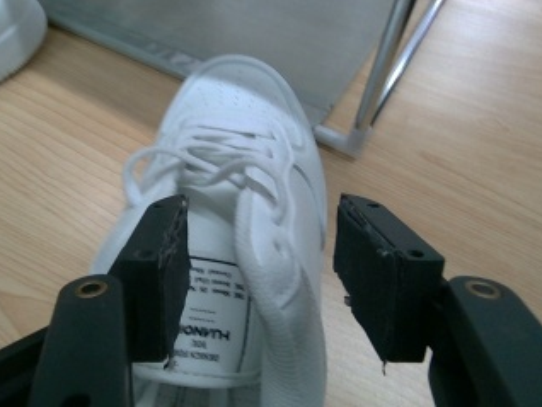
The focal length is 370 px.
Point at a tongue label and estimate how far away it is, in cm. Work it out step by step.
Position in the image: (210, 346)
Endpoints: (205, 373), (227, 263)
Apparent size = √((227 − 205)² + (373 − 263)²) = 112 px
Physical size ≈ 3.9 cm
Distance from the camera = focal length × physical size / apparent size = 370 × 3.9 / 112 = 12.9 cm
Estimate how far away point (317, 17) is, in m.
0.346
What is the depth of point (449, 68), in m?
0.312
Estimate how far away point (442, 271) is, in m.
0.069
